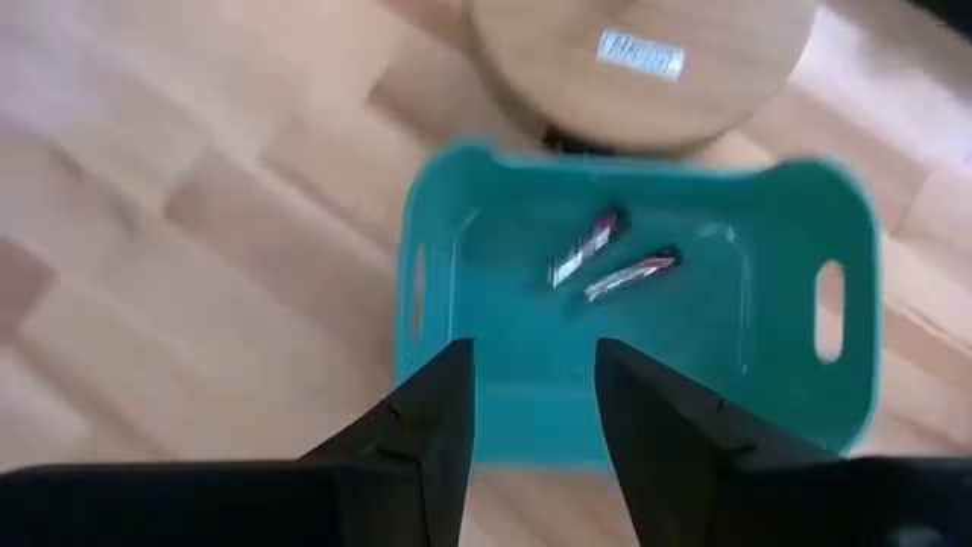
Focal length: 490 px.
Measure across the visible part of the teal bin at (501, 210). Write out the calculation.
True size ≈ 15.6 cm
Edge pixels: (400, 300), (877, 325)
Size in the image = √((877 - 400)² + (325 - 300)²) = 478 px
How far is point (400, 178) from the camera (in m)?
0.216
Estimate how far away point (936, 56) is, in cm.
22.7
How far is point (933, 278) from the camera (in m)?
0.223
